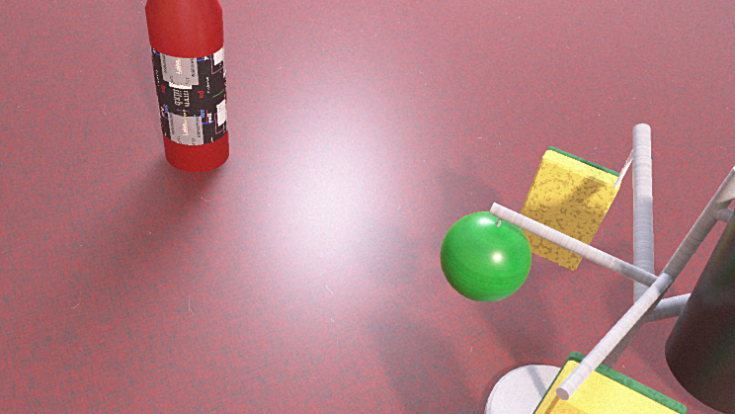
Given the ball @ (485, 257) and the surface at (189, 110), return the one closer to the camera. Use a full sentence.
In the comparison between the ball @ (485, 257) and the surface at (189, 110), the closer to the camera is the ball @ (485, 257).

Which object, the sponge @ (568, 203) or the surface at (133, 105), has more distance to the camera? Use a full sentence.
Ranking the sponge @ (568, 203) and the surface at (133, 105) by depth, the farther comes out as the surface at (133, 105).

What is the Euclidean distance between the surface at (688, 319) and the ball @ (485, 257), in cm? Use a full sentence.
The direct distance between the surface at (688, 319) and the ball @ (485, 257) works out to 12.7 cm.

